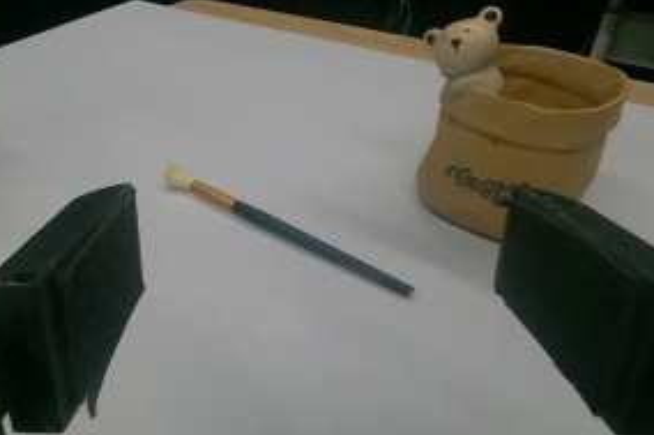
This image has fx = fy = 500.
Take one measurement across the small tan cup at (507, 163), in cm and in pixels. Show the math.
Actual size ≈ 10.0 cm
Edges: (477, 233), (556, 52)
Size in pixels = √((556 - 477)² + (233 - 52)²) = 197 px
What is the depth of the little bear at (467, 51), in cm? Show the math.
Actual size ≈ 2.9 cm
Edges: (462, 21), (473, 87)
Size in pixels = √((473 - 462)² + (87 - 21)²) = 67 px
Depth = focal length × actual size / size in pixels = 500 × 2.9 / 67 = 21.6 cm
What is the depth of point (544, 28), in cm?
161.9
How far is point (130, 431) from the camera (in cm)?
18.7
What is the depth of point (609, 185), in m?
0.29
